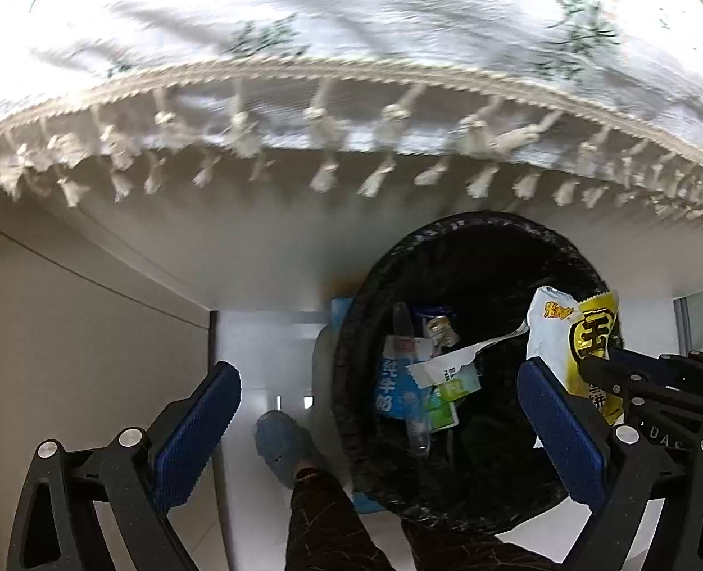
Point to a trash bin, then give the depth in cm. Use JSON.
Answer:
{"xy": [471, 225], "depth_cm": 27.6}

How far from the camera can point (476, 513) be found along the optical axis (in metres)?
0.23

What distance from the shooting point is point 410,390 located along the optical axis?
419 mm

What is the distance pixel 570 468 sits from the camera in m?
0.07

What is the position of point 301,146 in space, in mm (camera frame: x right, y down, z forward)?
(-23, -61, 143)

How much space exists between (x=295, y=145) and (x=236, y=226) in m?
0.17

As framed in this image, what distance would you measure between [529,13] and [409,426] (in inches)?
15.64

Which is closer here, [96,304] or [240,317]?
[96,304]

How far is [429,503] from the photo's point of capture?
0.759 ft

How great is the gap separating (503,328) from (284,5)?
0.45m

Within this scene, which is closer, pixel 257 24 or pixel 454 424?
pixel 257 24

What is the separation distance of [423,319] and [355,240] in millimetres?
186

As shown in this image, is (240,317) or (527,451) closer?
(527,451)

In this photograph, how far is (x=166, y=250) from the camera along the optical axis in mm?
362

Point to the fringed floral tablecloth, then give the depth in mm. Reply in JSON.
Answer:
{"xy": [380, 71], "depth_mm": 98}

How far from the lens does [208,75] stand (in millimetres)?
92

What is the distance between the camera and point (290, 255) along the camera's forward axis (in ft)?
1.28

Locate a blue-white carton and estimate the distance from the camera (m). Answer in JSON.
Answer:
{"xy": [395, 392], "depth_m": 0.422}

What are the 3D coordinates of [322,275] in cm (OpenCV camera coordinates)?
(-4.0, -1.3, 47.8)

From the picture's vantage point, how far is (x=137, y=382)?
1.418 ft
